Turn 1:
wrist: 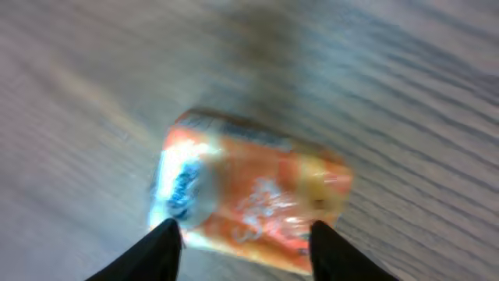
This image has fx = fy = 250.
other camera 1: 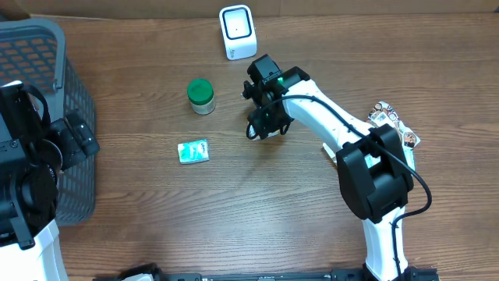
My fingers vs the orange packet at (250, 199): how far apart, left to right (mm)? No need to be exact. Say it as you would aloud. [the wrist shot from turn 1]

one millimetre to the right

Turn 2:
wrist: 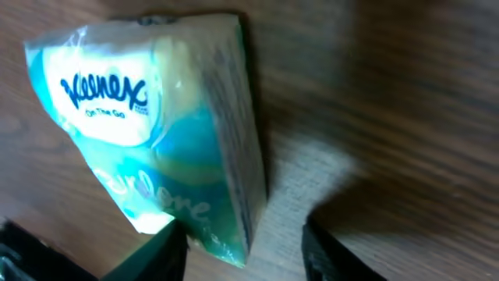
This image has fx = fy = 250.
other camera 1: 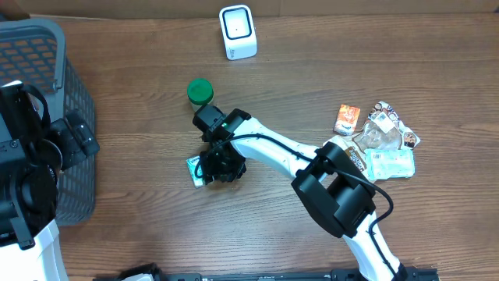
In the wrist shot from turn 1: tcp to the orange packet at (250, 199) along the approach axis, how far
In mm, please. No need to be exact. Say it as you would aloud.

ten millimetres

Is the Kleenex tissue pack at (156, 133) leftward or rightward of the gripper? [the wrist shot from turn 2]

left

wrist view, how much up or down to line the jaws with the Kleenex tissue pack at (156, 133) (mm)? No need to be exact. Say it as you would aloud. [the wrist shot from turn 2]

forty-seven millimetres up

